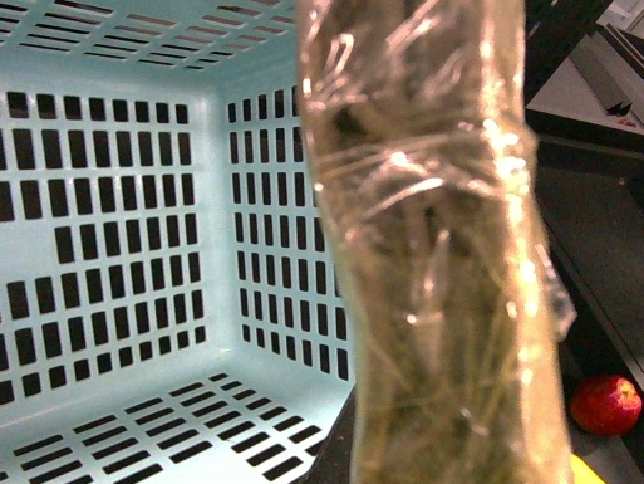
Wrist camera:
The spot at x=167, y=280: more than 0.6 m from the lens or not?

Nope

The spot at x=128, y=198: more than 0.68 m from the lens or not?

Nope

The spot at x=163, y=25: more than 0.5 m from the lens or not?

Nope

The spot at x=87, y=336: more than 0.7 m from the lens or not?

Nope

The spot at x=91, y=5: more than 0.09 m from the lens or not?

Yep

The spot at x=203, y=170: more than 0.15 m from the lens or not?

Yep

